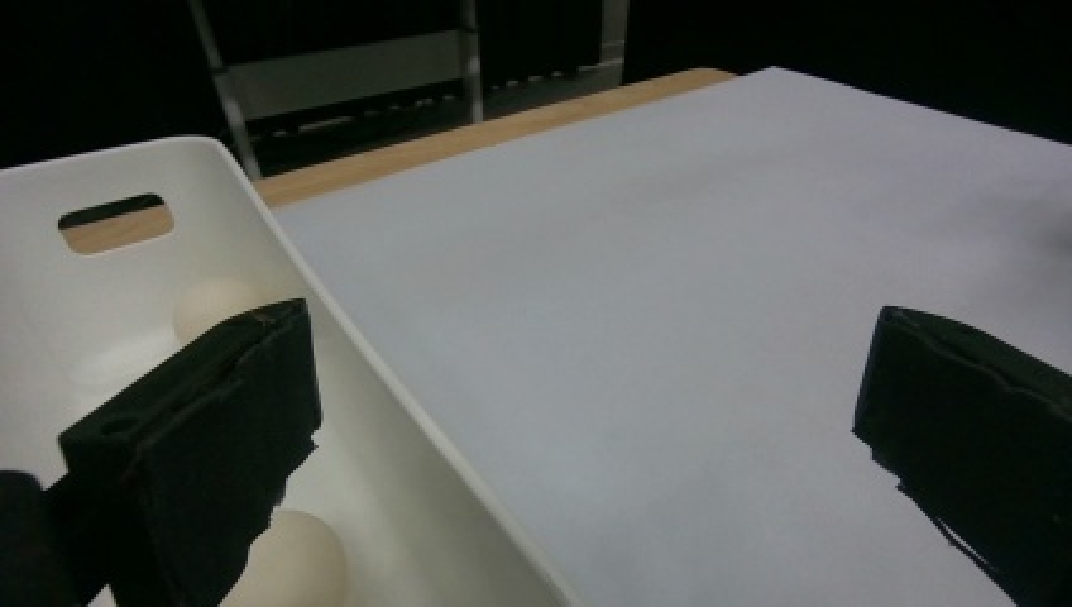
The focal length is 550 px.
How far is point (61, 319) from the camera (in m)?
0.24
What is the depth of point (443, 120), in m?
2.15
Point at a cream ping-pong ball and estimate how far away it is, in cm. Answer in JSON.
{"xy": [218, 297], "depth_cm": 26.6}
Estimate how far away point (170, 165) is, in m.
0.24
